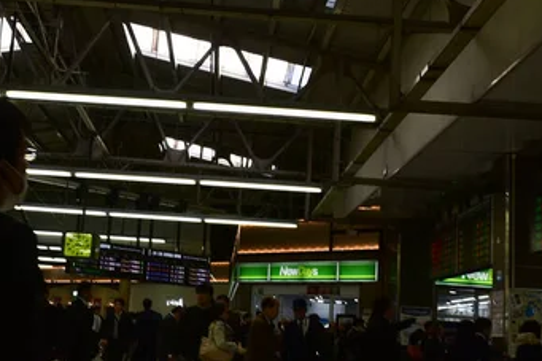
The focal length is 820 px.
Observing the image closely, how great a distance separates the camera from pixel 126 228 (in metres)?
28.9

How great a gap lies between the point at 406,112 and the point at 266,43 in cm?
485

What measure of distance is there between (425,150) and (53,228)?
20.7 meters

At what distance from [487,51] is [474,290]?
30.0ft

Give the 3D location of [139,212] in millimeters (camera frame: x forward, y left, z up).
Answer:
(18784, 3054, -736)

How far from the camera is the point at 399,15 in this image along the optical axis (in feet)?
25.9

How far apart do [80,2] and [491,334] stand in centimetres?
686

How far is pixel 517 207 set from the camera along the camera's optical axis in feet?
33.8

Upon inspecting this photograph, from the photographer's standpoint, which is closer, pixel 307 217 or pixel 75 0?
pixel 75 0

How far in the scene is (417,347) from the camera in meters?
13.1

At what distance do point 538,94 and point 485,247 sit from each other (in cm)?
410

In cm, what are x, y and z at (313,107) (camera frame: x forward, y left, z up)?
(923, -47, 82)

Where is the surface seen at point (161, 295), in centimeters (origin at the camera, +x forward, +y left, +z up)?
(3113, 421, -439)

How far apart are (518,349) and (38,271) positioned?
868 centimetres

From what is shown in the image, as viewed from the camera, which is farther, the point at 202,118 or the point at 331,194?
the point at 202,118

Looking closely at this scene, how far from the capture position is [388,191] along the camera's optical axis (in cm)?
1338

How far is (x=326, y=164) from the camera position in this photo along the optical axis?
19.7 m

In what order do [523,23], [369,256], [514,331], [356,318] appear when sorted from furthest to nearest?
1. [369,256]
2. [356,318]
3. [514,331]
4. [523,23]

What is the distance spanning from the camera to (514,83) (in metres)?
7.55

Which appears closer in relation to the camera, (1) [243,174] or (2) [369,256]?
(1) [243,174]

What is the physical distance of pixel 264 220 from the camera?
18874 millimetres

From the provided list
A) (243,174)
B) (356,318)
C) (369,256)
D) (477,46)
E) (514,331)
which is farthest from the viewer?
(369,256)

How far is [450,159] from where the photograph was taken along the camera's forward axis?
427 inches
